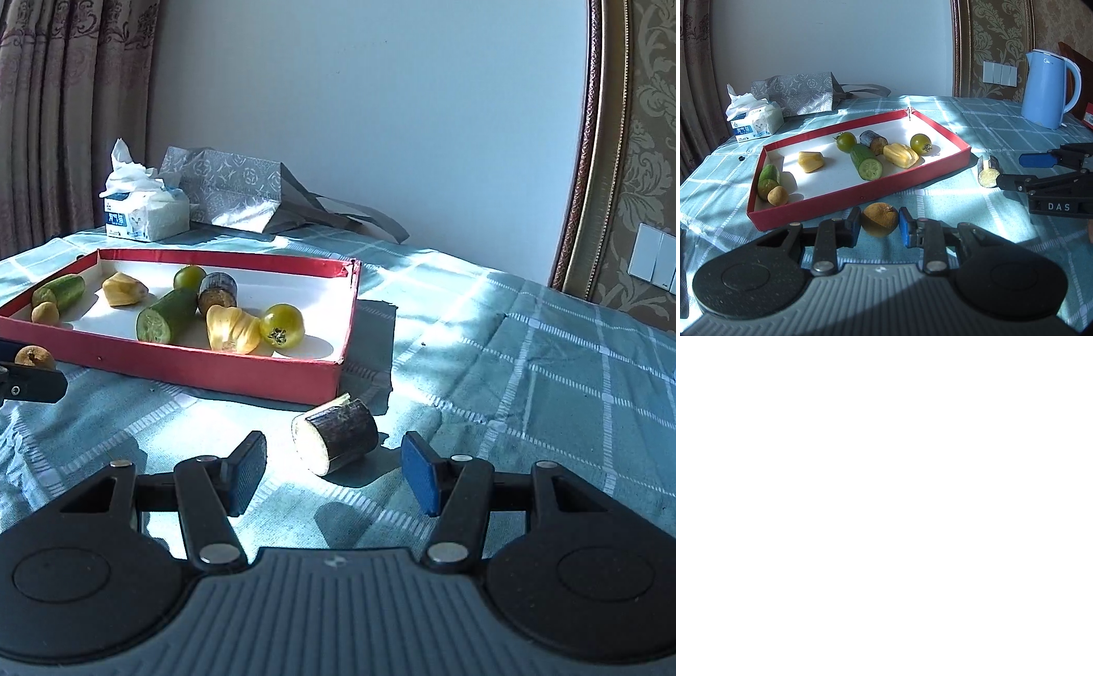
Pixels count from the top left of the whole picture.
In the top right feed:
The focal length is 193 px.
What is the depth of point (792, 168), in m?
0.302
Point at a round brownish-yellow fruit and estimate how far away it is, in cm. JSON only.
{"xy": [880, 223], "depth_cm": 13.6}
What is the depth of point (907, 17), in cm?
60.4
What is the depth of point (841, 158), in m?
0.314
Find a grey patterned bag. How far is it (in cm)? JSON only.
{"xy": [799, 93], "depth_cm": 51.1}
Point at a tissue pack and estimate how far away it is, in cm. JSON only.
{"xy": [756, 124], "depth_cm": 41.4}
